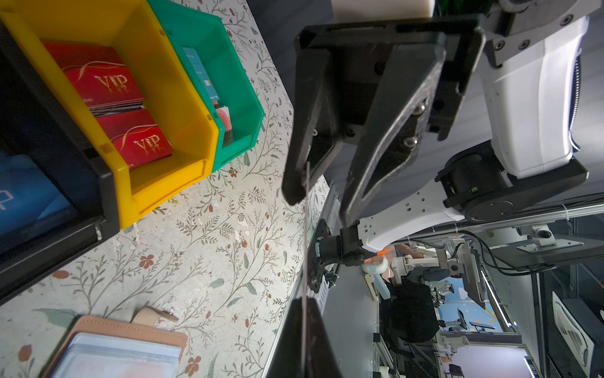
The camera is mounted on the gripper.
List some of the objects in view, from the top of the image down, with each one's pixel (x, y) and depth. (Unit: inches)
yellow plastic bin: [131, 27], 8.6 in
green plastic bin: [206, 33], 12.2 in
red VIP card: [98, 74], 8.3 in
red VIP card: [135, 134], 9.3 in

